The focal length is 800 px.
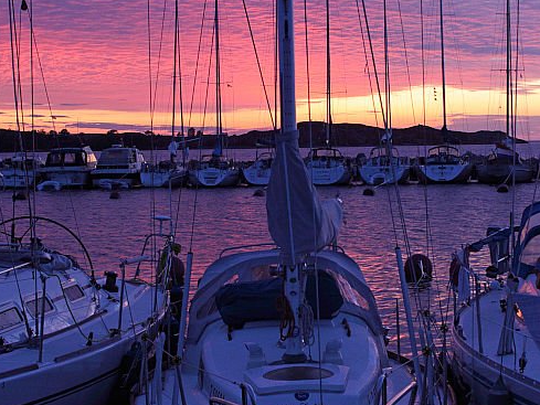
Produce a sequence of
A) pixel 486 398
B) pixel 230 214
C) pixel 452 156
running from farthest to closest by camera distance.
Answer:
pixel 452 156, pixel 230 214, pixel 486 398

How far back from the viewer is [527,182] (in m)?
63.5

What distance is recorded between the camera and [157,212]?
51802mm

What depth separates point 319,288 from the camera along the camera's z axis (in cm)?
1009

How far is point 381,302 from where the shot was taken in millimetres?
19195

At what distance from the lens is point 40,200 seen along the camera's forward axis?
5957 centimetres

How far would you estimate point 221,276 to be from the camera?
11.4m

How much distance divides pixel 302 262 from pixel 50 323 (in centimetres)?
388

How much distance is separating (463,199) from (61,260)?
41.2 metres

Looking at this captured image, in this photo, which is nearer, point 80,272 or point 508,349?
point 508,349

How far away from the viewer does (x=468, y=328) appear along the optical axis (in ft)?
35.3

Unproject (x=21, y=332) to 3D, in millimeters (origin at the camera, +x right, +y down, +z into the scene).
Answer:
(-2979, 1562, 9912)

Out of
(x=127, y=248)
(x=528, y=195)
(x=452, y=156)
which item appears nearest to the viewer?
(x=127, y=248)

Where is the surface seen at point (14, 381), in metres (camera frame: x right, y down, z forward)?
(-2.55, 1.79, 8.27)

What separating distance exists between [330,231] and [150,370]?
3249 mm

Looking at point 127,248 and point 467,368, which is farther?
point 127,248

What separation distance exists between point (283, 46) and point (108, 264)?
736 inches

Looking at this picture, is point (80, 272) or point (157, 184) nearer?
point (80, 272)

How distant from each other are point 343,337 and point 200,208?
4058 cm

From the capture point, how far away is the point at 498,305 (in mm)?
11740

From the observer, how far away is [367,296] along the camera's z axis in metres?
10.9

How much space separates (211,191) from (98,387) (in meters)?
54.6

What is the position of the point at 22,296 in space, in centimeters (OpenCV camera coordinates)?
(-318, 120, 1060)
